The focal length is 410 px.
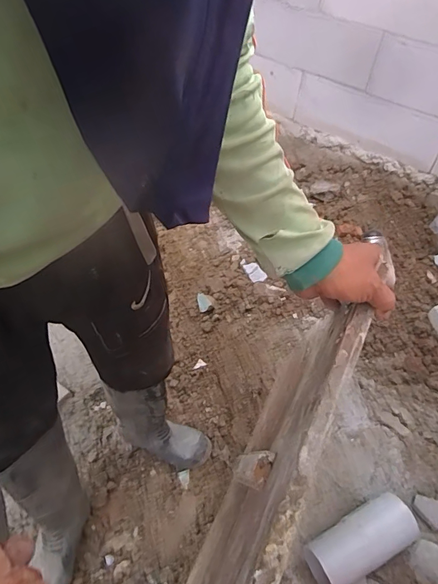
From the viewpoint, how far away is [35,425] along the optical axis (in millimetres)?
742

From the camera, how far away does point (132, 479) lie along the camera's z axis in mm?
1061

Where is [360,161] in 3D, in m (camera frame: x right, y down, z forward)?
(0.569, -0.521, 1.632)

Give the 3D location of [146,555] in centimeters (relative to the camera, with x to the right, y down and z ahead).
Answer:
(-15.9, 58.2, 91.0)

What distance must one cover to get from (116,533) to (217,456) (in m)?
0.291

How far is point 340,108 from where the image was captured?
1.570 metres

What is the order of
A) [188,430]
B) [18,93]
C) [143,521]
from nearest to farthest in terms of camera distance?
[18,93], [143,521], [188,430]

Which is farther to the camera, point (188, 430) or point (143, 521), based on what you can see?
point (188, 430)

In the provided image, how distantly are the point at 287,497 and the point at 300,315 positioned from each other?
2.825 feet

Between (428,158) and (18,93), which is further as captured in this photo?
(428,158)

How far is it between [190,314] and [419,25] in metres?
1.170

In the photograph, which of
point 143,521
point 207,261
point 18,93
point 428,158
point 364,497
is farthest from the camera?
point 428,158

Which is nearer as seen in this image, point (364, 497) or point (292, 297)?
point (364, 497)

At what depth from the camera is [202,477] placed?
1.025 m

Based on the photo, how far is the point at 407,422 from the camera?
955 millimetres

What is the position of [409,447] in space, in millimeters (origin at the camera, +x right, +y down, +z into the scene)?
(428, 350, 906)

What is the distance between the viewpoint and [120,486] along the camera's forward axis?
1.045 meters

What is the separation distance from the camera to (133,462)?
109.0 cm

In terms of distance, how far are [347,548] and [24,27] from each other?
82.0cm

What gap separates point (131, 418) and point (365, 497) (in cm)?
55.9

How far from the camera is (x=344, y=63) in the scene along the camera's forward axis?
1475mm

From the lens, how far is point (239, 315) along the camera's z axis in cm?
122.7

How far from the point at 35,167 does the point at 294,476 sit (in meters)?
0.310
